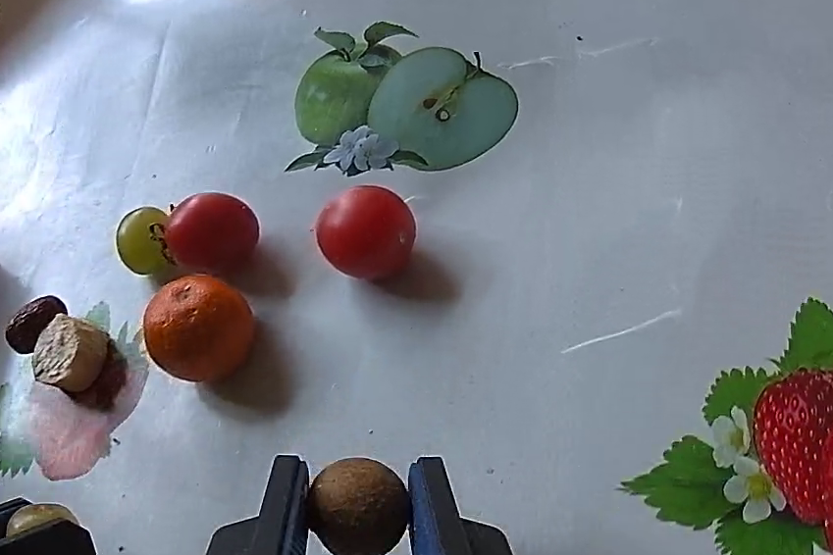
If this photo were flipped top-to-bottom, on which side of centre would the tangerine at (198, 323) be: left or right? left
If the tangerine at (198, 323) tows the small brown round fruit at (356, 509) behind it, which way is the pair heading in the image, right or left? left
Adding atmospheric haze in post, where far objects fade toward gray, which of the small brown round fruit at (356, 509) or the tangerine at (198, 323) would keep more of its original color? the small brown round fruit
